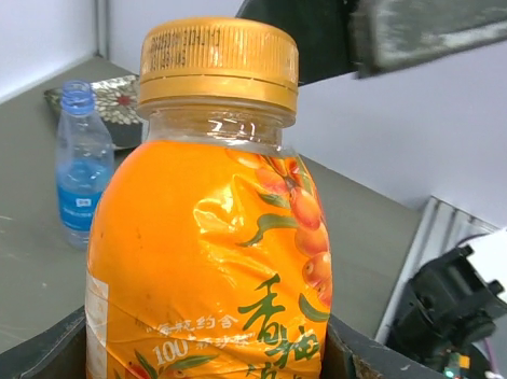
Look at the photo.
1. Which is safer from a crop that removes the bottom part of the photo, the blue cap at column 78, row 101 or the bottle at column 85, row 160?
the blue cap
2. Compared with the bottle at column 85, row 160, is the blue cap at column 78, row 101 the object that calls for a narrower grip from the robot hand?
yes
